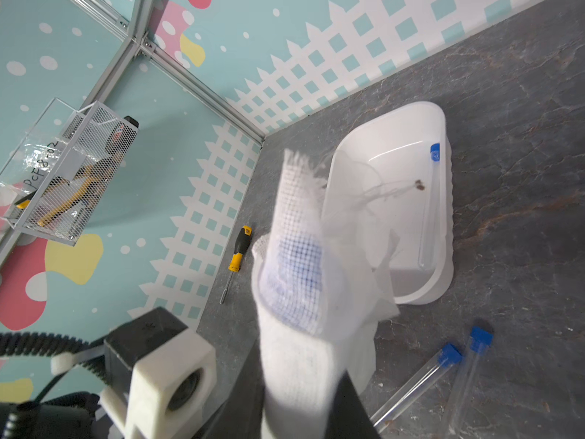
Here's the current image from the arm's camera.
Operator: For this image, determine the depth of the point at (161, 149).
Robot: About 0.675 m
Operator: distance camera the point at (503, 40)
Robot: About 0.342 m
Operator: Could you check which is nearer to the camera, the point at (386, 69) or the point at (547, 166)?
Robot: The point at (547, 166)
Operator: Looking at this photo, what's the depth of the point at (470, 23)?
Robot: About 0.406 m
Operator: How far does the point at (362, 50) lie from the point of view of this shot?
Robot: About 0.505 m
Operator: Would you say the point at (128, 388) lies more than 0.05 m from where the camera is?
Robot: Yep
Operator: How far does the point at (128, 388) sit from the point at (161, 149)?
Robot: About 0.682 m
Operator: Using depth, how far is the point at (362, 50) from the point at (547, 166)?
Robot: About 0.392 m
